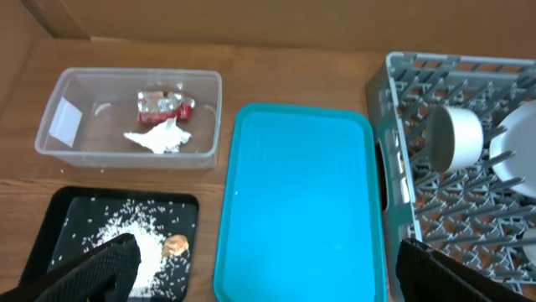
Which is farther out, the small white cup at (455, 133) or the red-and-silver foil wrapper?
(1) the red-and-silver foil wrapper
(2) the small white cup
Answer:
1
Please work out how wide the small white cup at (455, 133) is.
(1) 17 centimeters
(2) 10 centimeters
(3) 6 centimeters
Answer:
2
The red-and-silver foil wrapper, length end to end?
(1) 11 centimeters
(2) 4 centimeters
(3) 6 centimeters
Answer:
1
